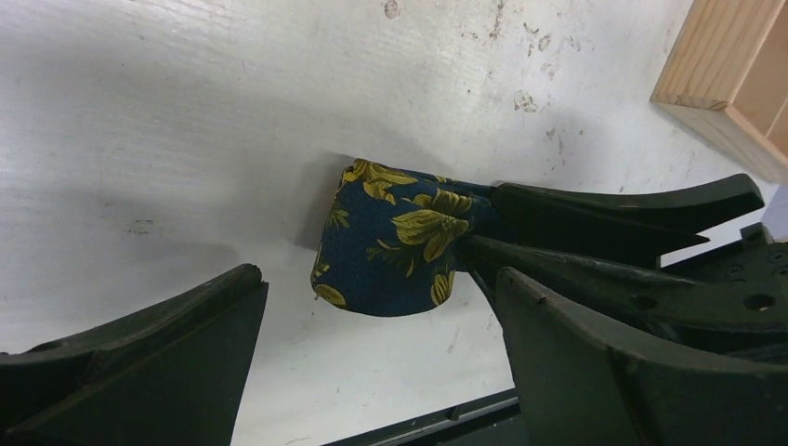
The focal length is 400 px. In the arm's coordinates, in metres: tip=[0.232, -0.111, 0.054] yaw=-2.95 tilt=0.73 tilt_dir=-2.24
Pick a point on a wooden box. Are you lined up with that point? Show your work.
Wooden box: pixel (720, 88)
Where the gripper would land if lowered straight down: (377, 273)
Gap right in the image ≈ 0.271 m
Gap up in the image ≈ 0.051 m
Image right, in the arm's axes = (cos(yaw), sin(yaw)) = (cos(-2.95), sin(-2.95)) = (-0.982, -0.190)
Image up, in the arm's axes = (-sin(yaw), cos(yaw)) = (0.190, -0.982)
Move = gap right × image right + gap up × image up = 0.271 × (-0.982, -0.190) + 0.051 × (0.190, -0.982) = (-0.256, -0.102) m
New position = tip + move = (0.232, -0.111) + (-0.256, -0.102) = (-0.024, -0.213) m
Distance to move = √((-0.256)² + (-0.102)²) = 0.276 m
Lined up (within 0.02 m)? 0.276 ≥ 0.02, so no
